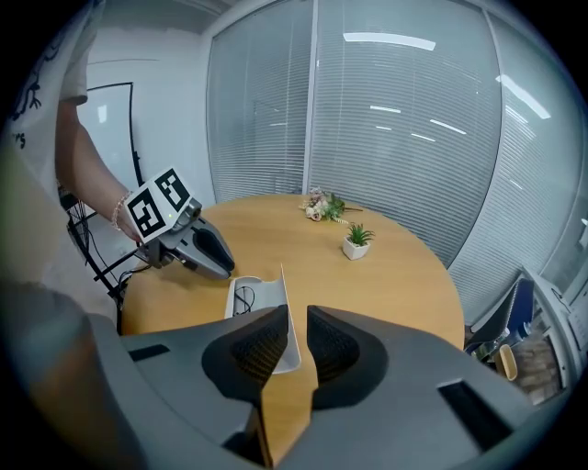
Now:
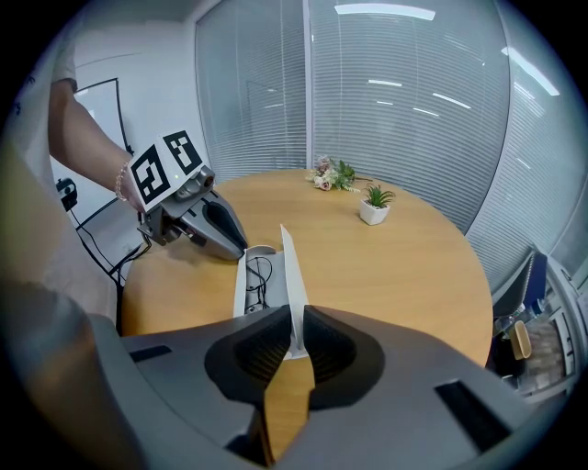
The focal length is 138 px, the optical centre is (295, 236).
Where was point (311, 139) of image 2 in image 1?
[309, 165]
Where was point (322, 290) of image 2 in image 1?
[297, 320]
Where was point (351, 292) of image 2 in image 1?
hidden
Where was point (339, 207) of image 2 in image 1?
[325, 238]
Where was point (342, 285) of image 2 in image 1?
hidden
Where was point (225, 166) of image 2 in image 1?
[226, 183]
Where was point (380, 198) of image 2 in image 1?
[361, 237]
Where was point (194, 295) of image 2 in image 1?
[187, 313]
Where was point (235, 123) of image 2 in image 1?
[239, 141]
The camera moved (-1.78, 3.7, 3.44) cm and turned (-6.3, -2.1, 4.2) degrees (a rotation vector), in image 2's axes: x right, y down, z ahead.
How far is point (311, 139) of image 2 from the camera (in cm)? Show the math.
Same point in image 1: (309, 165)
Lens distortion: too large to triangulate
Estimated depth ≈ 72.4 cm
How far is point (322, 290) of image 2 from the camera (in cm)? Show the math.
Same point in image 1: (297, 320)
Lens distortion: too large to triangulate
Estimated depth ≈ 18.2 cm
